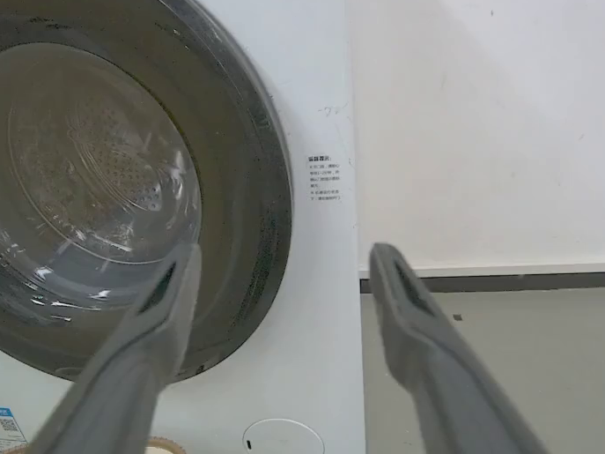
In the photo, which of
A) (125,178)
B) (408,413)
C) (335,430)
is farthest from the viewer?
(408,413)

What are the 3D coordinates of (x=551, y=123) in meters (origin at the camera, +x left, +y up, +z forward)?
(-0.484, 0.201, 0.864)

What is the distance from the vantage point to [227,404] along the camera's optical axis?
57.2 cm

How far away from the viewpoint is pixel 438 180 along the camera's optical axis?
36.56 inches

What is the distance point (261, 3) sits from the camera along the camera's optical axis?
0.37 m

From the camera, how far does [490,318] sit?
964 mm

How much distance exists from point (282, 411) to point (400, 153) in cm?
56.8

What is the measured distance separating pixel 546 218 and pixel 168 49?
2.875ft

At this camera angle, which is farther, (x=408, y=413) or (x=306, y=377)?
(x=408, y=413)

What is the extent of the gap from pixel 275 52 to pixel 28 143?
319 millimetres

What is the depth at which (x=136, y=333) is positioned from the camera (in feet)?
0.26

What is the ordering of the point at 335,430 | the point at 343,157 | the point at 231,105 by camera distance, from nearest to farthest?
the point at 231,105 → the point at 343,157 → the point at 335,430

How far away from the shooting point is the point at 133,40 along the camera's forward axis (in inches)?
14.47

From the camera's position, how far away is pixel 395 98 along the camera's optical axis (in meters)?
0.86

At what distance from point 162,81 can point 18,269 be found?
1.085ft

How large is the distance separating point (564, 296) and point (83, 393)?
3.762 feet

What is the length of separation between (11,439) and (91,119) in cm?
55.2

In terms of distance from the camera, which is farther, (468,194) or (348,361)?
(468,194)

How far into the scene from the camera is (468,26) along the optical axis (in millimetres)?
795

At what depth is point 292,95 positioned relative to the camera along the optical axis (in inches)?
15.78

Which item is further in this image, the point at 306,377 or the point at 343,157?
the point at 306,377

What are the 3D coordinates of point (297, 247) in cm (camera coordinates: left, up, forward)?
(0.6, -2.2, 46.3)

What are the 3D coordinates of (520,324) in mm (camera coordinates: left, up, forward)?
(-460, -208, 934)
